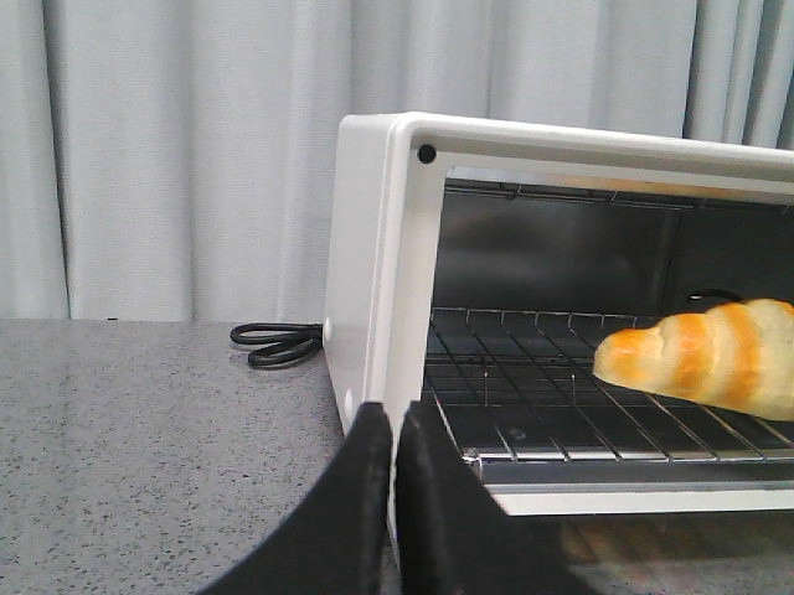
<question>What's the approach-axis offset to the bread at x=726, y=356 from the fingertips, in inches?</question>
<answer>6.3 inches.</answer>
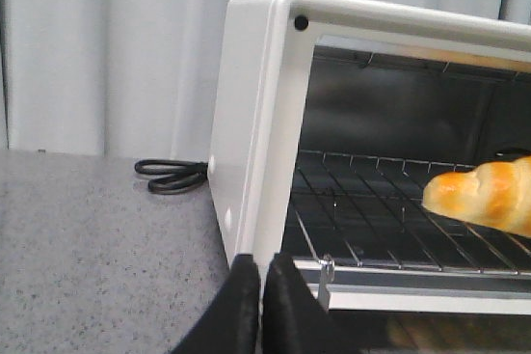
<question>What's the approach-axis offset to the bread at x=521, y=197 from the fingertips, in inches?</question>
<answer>6.4 inches.</answer>
